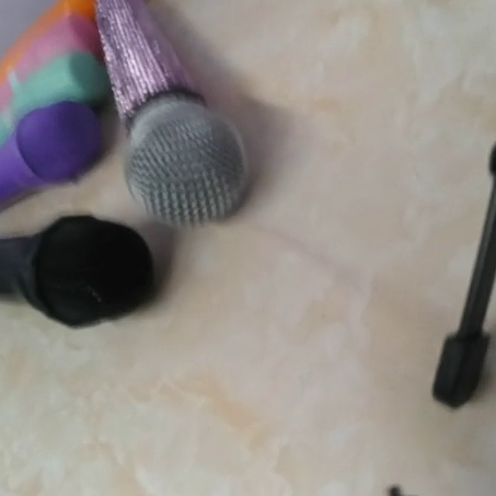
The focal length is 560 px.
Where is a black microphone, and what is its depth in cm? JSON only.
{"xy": [83, 270], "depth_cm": 21.0}
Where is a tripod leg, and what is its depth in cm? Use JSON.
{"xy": [459, 372], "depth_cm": 14.3}
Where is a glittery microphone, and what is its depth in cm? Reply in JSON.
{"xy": [186, 162], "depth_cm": 20.7}
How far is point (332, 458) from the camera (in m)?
0.166
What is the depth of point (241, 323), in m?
0.209
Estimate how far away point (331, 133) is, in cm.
23.0
